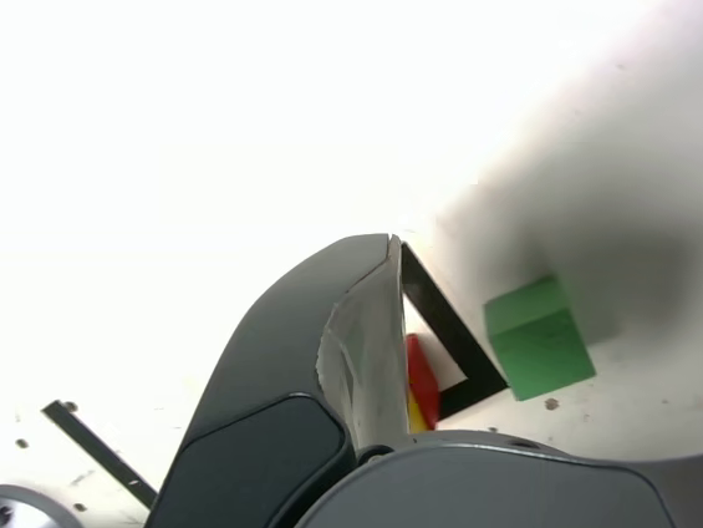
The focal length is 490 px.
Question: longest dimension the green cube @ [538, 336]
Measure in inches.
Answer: About 2.1 in, I think.

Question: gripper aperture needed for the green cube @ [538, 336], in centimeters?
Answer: It's about 3.8 cm across.

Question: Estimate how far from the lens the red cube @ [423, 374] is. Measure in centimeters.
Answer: I'd estimate 27.2 cm.

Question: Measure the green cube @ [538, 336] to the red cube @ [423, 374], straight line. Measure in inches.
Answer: About 2.9 in, straight-line.

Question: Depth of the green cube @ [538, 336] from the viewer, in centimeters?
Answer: Roughly 22.3 cm from the viewpoint.

